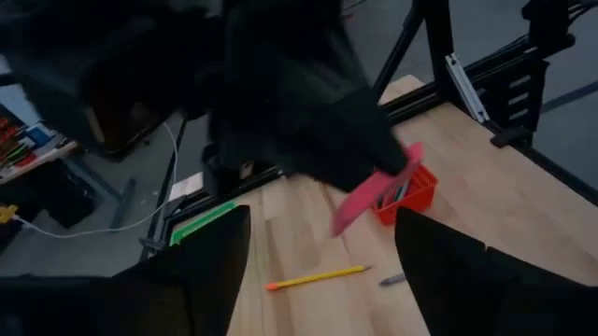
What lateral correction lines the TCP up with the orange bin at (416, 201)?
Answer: Something like 17.1 cm right.
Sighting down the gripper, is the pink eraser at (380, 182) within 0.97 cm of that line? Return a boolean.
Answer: false
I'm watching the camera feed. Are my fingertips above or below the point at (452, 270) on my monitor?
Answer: The fingertips appear above the point at (452, 270) in the photo.
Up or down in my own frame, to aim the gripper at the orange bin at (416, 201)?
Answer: You'd move down.
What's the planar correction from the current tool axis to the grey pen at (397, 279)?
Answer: The gripper should go 12.8 cm right and 23.9 cm down.
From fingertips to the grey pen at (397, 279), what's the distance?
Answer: I estimate 37.4 cm.
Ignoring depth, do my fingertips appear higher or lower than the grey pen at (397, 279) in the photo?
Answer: In the photo, the fingertips appear higher than the grey pen at (397, 279).
